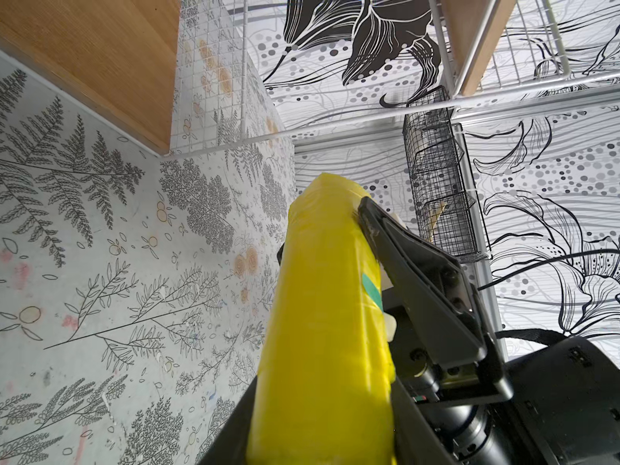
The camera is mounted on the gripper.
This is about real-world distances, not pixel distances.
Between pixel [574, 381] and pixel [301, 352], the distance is 17.9 cm.
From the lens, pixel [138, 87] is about 20.1 cm away.
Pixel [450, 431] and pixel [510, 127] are 79.3 cm apart.
